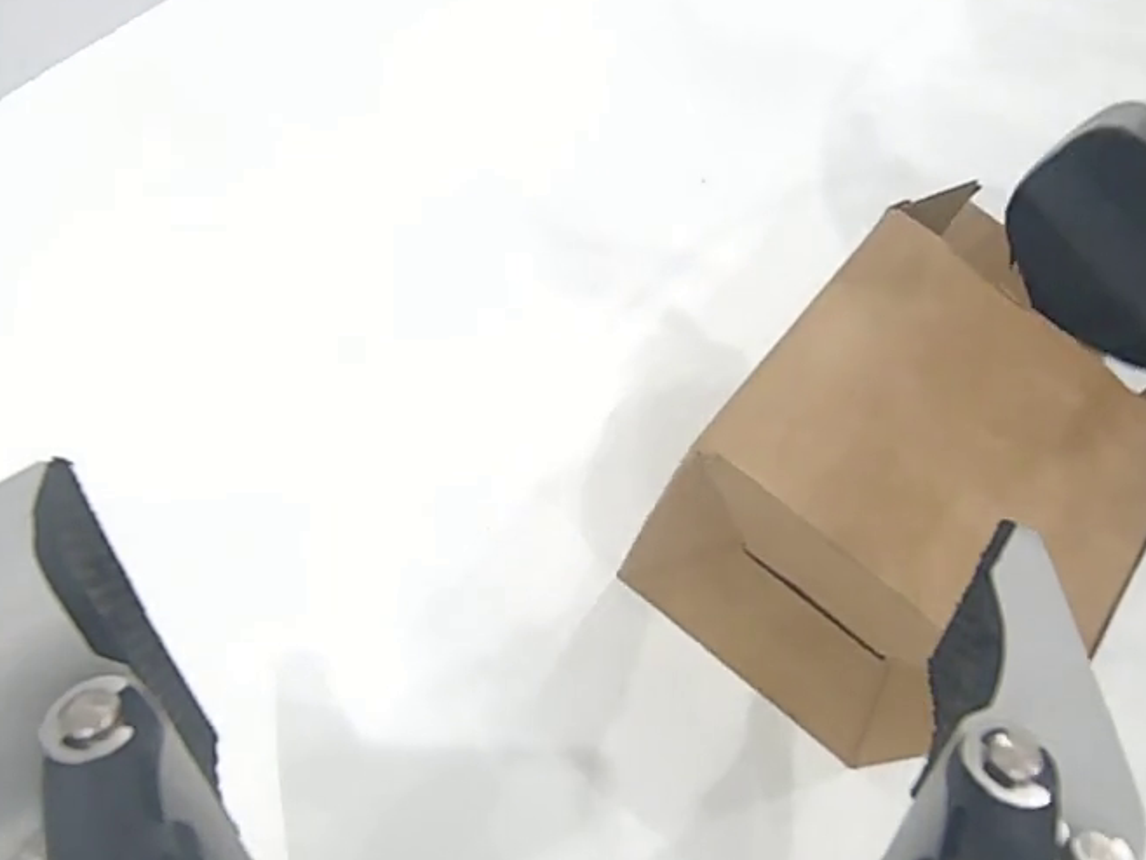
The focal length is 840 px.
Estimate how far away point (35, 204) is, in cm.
24.4
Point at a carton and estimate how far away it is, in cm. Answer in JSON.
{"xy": [934, 462], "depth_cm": 16.4}
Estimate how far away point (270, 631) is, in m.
0.204
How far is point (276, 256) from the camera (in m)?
0.249
